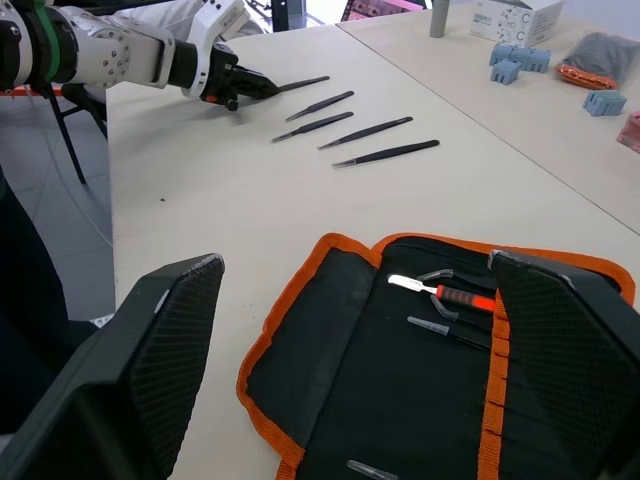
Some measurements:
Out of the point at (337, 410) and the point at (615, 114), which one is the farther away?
the point at (615, 114)
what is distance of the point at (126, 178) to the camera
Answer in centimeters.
about 37.9 cm
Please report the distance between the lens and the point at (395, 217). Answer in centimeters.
about 32.2 cm
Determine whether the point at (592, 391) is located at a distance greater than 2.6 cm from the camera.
yes
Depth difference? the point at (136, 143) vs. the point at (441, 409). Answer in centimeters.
about 21.8 cm
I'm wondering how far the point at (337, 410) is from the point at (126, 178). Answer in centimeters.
about 30.1 cm
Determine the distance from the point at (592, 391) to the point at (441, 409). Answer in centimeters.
about 15.6 cm
